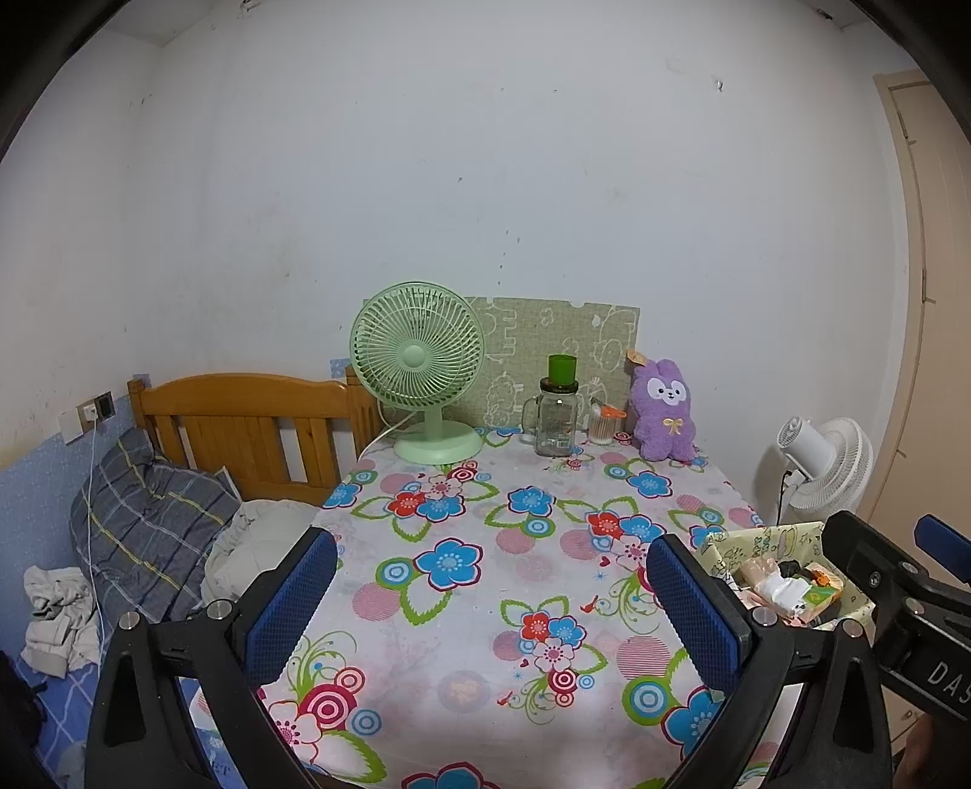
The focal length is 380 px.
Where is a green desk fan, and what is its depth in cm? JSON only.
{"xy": [416, 338], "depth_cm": 54.5}
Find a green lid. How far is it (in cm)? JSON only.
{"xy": [561, 365], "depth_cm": 65.4}
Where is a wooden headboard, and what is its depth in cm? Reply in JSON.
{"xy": [227, 414], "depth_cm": 82.8}
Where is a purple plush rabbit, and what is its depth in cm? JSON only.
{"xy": [659, 392], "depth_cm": 69.7}
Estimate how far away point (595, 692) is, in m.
0.266
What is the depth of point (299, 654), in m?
0.288
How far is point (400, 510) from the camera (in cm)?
54.0
